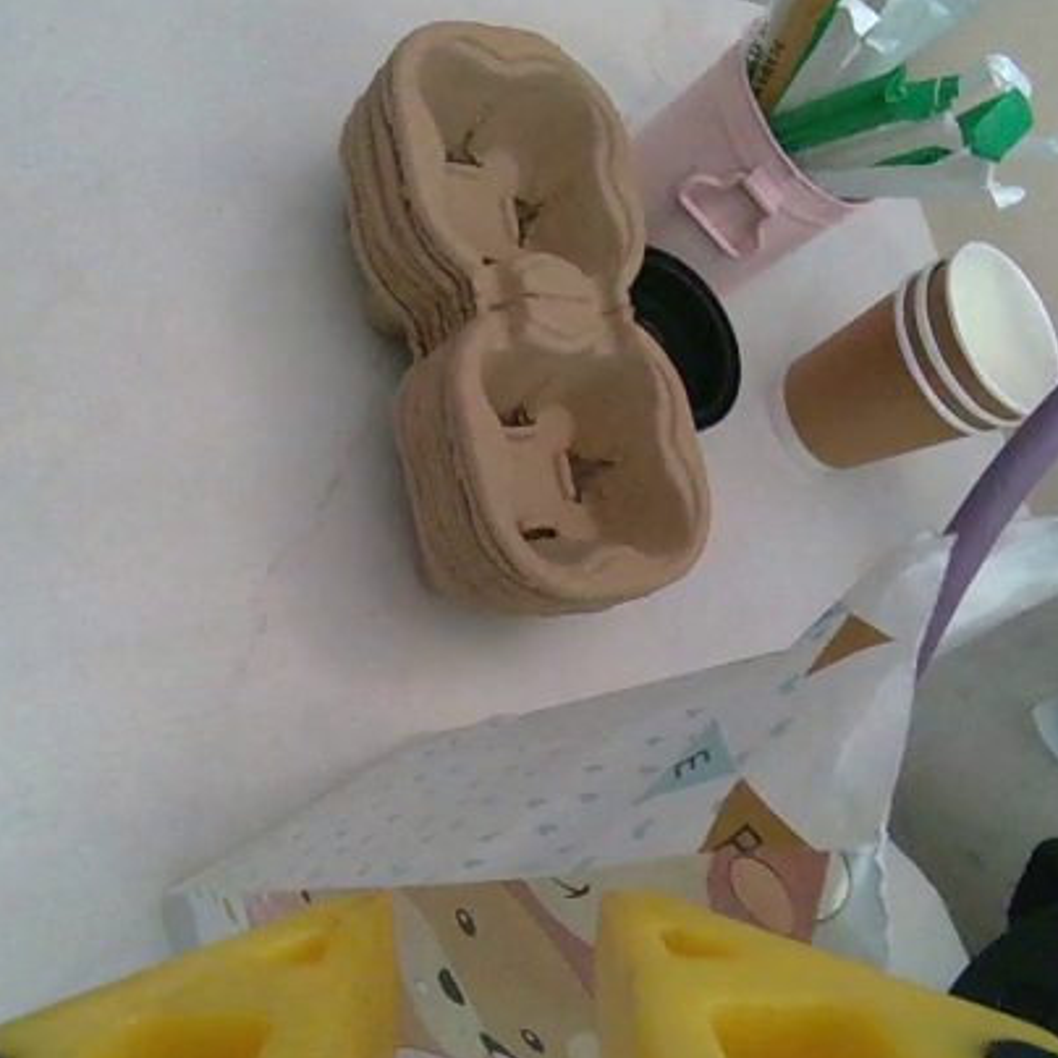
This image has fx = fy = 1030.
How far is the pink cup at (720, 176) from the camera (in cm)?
45.2
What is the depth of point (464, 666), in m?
0.40
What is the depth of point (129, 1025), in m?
0.07
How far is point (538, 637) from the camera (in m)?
0.42
